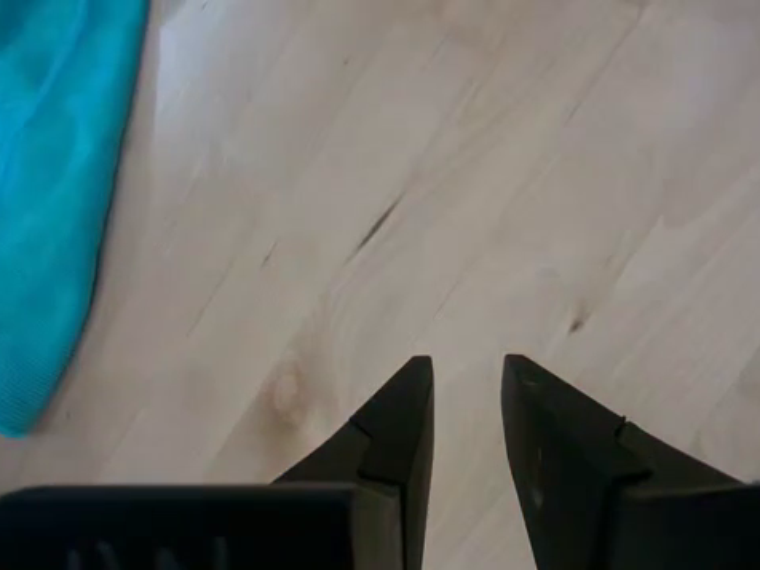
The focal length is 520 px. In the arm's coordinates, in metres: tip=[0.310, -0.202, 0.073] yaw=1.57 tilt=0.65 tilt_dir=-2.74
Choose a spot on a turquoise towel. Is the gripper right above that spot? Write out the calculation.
Turquoise towel: at (8, 240)
Going straight down, the gripper lands at: (504, 397)
Gap right in the image ≈ -0.247 m
Gap up in the image ≈ 0.081 m
Image right, in the arm's axes = (cos(yaw), sin(yaw)) = (cos(1.57), sin(1.57)) = (0.001, 1.000)
Image up, in the arm's axes = (-sin(yaw), cos(yaw)) = (-1.000, 0.001)
Move = gap right × image right + gap up × image up = -0.247 × (0.001, 1.000) + 0.081 × (-1.000, 0.001) = (-0.081, -0.247) m
New position = tip + move = (0.310, -0.202) + (-0.081, -0.247) = (0.229, -0.449) m
Length of the move = √((-0.081)² + (-0.247)²) = 0.260 m
Lined up (within 0.02 m)? 0.260 ≥ 0.02, so no
